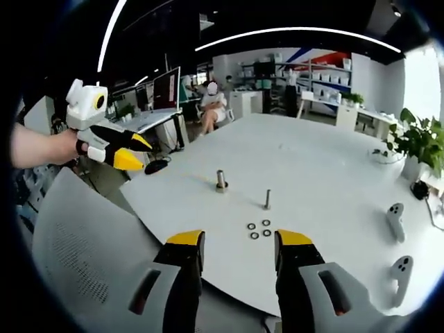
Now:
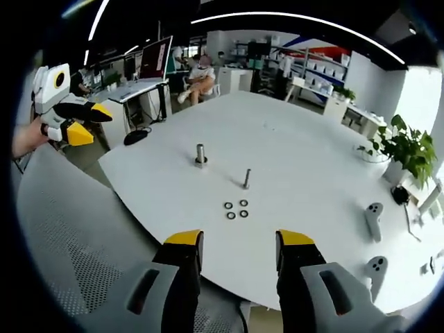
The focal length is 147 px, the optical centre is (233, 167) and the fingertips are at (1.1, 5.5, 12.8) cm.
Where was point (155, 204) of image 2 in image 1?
[179, 229]
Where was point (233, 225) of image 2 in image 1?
[256, 244]
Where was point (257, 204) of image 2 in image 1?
[279, 222]
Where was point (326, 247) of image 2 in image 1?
[349, 256]
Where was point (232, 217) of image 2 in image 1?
[256, 237]
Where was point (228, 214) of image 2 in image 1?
[252, 234]
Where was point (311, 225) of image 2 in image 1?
[333, 237]
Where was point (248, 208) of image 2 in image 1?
[271, 227]
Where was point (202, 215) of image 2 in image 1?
[226, 236]
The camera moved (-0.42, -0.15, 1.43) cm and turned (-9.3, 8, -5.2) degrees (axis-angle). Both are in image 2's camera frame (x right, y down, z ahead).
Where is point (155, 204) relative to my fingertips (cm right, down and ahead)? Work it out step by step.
Match in image 1: (179, 229)
Lens distortion: too large to triangulate
Depth by eye ≈ 28.9 cm
Right of the camera ≈ -17.5 cm
Down from the camera ≈ 8.3 cm
From the fingertips = (right, down, depth) - fingertips = (-17.5, 8.3, 28.9) - (1.1, 5.5, 12.8) = (-18.6, 2.8, 16.1) cm
Is that point where the fingertips would close? no
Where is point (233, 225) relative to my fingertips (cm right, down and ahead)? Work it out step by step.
Match in image 1: (256, 244)
Lens distortion: too large to triangulate
Depth by eye ≈ 27.4 cm
Right of the camera ≈ 0.0 cm
Down from the camera ≈ 11.5 cm
From the fingertips = (right, down, depth) - fingertips = (0.0, 11.5, 27.4) - (1.1, 5.5, 12.8) = (-1.1, 6.0, 14.6) cm
Is that point where the fingertips would close? no
